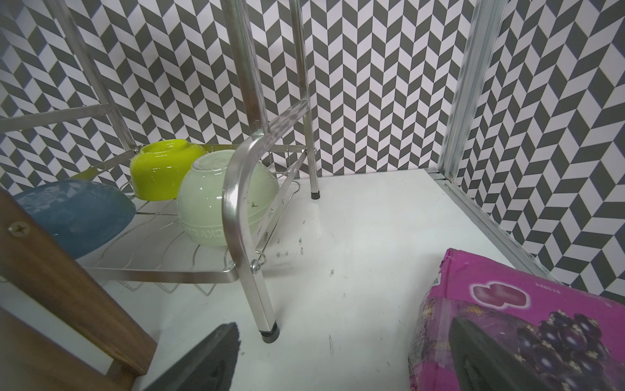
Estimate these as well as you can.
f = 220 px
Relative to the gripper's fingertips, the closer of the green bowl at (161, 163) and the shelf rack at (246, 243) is the shelf rack.
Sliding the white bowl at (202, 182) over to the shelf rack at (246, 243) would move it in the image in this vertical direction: down.
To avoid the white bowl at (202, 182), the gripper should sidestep right.
